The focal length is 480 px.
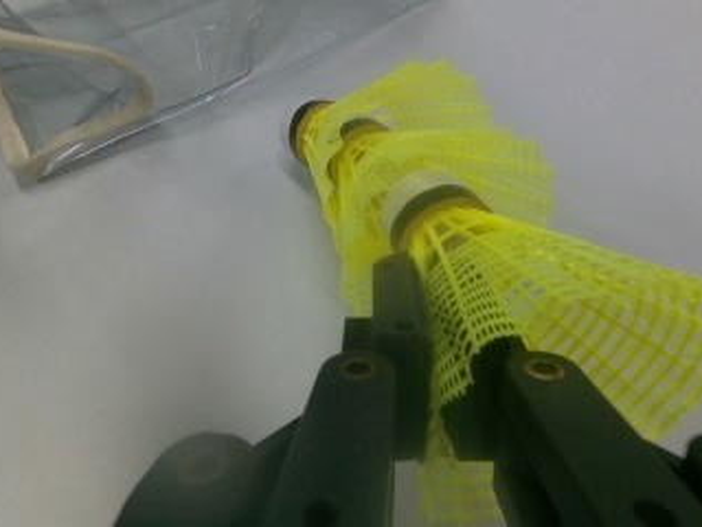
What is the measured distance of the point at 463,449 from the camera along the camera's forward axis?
7.6 centimetres

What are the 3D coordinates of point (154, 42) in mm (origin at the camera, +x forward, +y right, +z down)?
(286, -115, -130)

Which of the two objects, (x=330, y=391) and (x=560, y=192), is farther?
(x=560, y=192)

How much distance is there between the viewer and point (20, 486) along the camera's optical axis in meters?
0.14

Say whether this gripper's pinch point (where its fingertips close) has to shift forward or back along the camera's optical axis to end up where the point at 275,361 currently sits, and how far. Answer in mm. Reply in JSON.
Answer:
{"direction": "forward", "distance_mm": 38}

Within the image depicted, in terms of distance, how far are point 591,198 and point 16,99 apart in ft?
0.94

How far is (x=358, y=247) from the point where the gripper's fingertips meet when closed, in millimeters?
26

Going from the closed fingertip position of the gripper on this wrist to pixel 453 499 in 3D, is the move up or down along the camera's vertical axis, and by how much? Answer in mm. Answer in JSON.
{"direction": "down", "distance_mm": 36}

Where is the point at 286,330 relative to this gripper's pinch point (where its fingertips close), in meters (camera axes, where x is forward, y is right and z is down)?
(0.044, -0.036, 0.015)

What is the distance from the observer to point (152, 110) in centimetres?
22.9

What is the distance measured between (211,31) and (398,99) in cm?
16.8

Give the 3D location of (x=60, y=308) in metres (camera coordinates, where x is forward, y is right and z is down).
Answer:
(0.177, -0.104, 0.016)

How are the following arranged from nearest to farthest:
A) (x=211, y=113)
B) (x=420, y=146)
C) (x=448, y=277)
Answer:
(x=448, y=277) → (x=420, y=146) → (x=211, y=113)

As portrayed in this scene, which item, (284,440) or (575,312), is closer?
(284,440)

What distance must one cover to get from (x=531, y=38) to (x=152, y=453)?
0.24 m

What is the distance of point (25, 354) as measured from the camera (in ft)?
0.55

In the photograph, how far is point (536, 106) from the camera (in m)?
0.20

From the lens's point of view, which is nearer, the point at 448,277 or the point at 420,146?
the point at 448,277

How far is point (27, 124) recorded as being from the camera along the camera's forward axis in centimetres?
24.5

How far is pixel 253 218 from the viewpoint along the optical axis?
188 millimetres

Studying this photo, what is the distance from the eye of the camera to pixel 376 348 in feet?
0.25

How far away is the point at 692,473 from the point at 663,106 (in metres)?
0.18

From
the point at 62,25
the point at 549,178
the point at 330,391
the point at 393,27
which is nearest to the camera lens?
the point at 330,391

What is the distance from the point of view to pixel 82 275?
0.607 feet

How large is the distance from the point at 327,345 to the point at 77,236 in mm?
120

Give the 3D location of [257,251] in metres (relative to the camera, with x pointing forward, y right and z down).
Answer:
(0.178, -0.034, -0.004)

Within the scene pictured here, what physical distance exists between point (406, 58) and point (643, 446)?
0.22 m
